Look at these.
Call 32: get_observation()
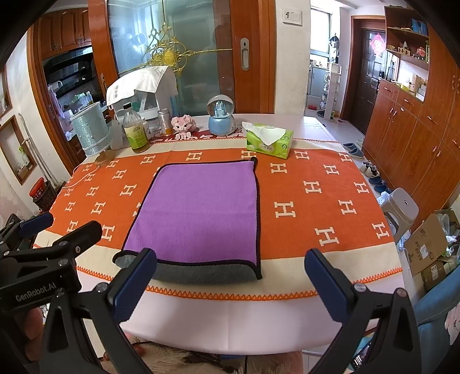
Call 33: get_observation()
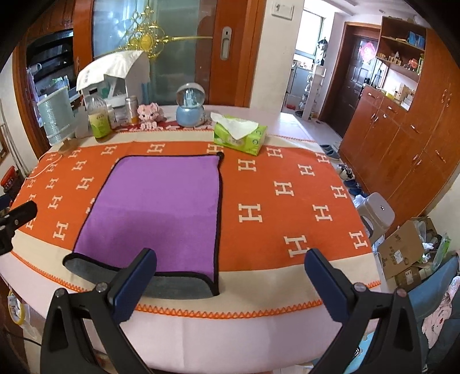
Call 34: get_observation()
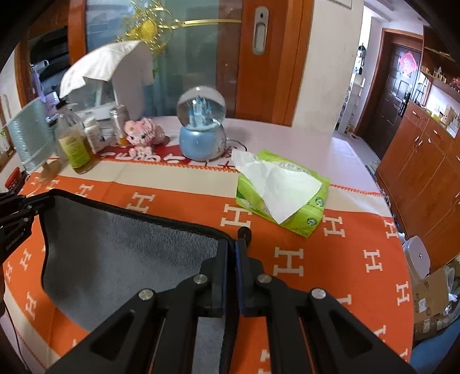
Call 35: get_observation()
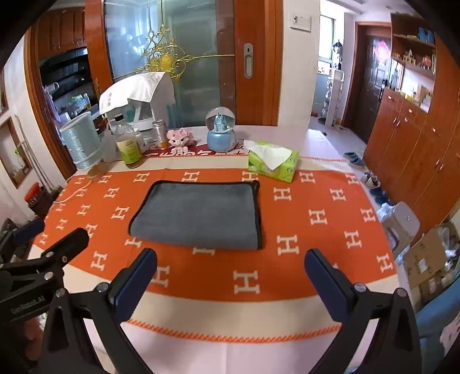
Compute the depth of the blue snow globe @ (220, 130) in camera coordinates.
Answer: Approximately 56 cm.
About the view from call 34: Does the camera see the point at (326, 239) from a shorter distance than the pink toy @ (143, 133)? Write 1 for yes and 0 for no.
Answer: 1
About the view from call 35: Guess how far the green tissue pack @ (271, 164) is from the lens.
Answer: Roughly 45 cm.
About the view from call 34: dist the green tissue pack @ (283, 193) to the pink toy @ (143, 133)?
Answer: About 33 cm, straight-line.
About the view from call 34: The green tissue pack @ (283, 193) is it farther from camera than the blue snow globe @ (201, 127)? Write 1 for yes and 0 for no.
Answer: 0
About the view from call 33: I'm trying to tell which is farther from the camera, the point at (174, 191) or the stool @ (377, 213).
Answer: It's the stool @ (377, 213).
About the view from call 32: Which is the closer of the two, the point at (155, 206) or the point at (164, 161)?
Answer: That would be the point at (155, 206).
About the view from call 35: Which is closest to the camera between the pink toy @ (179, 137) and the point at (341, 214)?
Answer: I'd say the point at (341, 214).
